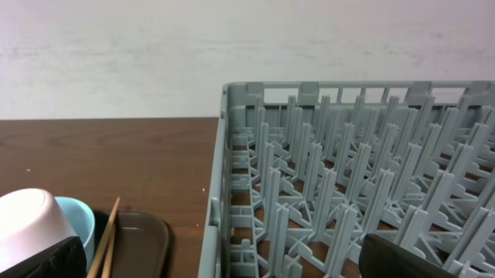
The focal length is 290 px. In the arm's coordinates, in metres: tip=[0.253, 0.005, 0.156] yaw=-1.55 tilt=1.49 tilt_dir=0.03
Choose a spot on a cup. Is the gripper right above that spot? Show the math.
Cup: at (24, 224)
Where the gripper would land: below the picture
Offset right in the picture ≈ -0.160 m
Offset up in the picture ≈ 0.105 m
Picture right, in the arm's axes = (cos(yaw), sin(yaw)) = (cos(-1.55), sin(-1.55)) = (0.021, -1.000)
Picture up, in the arm's axes = (-sin(yaw), cos(yaw)) = (1.000, 0.021)
Move = offset right * picture right + offset up * picture up = -0.160 * (0.021, -1.000) + 0.105 * (1.000, 0.021) = (0.102, 0.162) m
Target = tip + move = (0.253, 0.005) + (0.102, 0.162) = (0.355, 0.167) m
Length of the move = sqrt(0.102^2 + 0.162^2) = 0.191 m
Lined up (within 0.02 m)? 0.191 >= 0.02, so no
